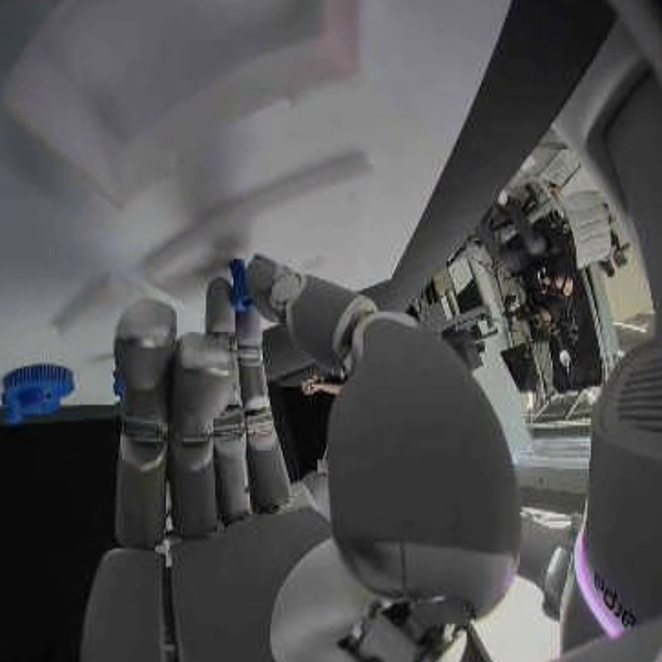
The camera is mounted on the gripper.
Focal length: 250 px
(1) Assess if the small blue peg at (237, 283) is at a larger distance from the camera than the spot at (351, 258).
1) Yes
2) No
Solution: 2
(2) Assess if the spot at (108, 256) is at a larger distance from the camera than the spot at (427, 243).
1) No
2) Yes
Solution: 1
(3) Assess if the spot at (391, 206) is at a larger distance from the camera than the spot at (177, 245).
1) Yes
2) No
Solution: 1
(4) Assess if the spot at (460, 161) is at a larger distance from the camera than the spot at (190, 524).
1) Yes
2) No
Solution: 1
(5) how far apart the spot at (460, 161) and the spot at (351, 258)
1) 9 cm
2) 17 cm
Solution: 1
